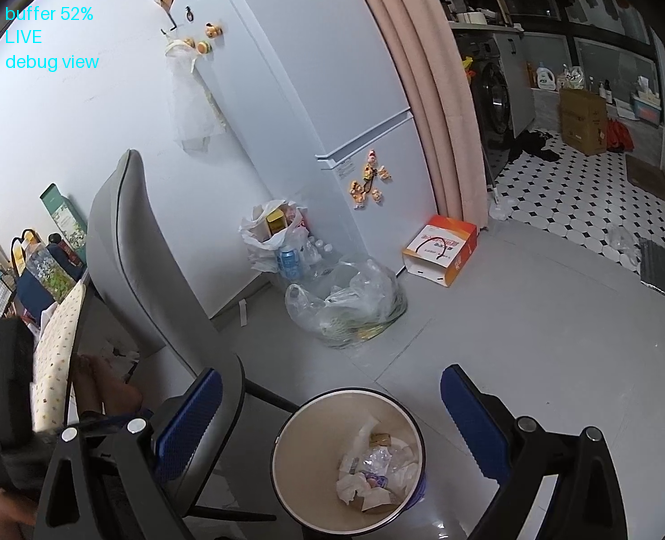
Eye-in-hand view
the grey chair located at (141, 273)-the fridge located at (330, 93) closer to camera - The grey chair.
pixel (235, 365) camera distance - 551 millimetres.
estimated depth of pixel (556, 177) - 1146 millimetres.
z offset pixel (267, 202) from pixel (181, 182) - 263 millimetres.
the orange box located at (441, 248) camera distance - 973 millimetres.
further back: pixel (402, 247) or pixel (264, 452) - Pixel (402, 247).
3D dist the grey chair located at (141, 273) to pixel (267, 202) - 964 millimetres.
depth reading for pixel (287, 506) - 290 millimetres.
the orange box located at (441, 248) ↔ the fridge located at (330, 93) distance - 659 millimetres.
